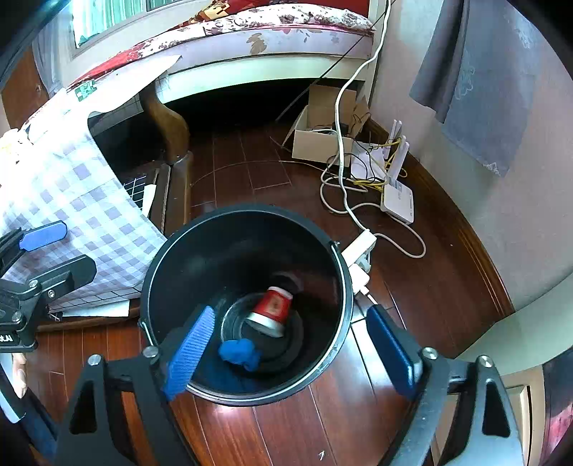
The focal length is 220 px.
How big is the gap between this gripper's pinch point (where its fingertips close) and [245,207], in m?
0.19

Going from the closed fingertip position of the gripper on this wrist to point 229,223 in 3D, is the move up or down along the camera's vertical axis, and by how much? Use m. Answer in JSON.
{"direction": "up", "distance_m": 0.070}

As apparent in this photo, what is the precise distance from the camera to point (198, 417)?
12.66 inches

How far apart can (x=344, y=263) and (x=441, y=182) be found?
0.58m

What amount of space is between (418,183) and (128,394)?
1.04 metres

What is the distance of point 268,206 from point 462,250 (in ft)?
1.98

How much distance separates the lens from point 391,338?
7.8 centimetres

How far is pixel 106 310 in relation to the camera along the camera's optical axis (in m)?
0.33

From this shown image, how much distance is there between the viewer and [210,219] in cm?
27.5

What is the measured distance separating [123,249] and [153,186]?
0.44m

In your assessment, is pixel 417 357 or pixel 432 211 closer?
pixel 417 357

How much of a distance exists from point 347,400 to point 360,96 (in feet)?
3.28

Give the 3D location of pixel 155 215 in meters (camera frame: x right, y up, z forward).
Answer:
(-0.343, 0.083, 0.488)

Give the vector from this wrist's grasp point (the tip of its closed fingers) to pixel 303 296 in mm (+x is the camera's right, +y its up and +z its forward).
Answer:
(25, -45, 235)

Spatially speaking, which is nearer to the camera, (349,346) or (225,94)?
(349,346)

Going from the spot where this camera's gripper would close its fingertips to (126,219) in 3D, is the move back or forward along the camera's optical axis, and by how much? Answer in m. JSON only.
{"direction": "forward", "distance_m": 0.049}

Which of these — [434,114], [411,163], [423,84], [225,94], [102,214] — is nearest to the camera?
[102,214]

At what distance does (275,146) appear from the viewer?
0.77 m

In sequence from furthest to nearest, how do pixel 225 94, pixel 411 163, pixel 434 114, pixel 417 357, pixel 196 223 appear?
pixel 225 94 > pixel 411 163 > pixel 434 114 > pixel 196 223 > pixel 417 357

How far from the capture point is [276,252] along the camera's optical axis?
13.66 inches

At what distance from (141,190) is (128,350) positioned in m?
0.45

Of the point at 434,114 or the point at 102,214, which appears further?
the point at 434,114

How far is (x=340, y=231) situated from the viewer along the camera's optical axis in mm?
564

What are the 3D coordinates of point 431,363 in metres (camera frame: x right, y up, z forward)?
(0.051, -0.042, 0.059)

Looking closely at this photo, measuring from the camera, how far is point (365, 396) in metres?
0.35

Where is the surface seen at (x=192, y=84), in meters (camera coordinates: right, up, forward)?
(-0.310, 0.524, 0.513)

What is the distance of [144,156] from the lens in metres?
0.63
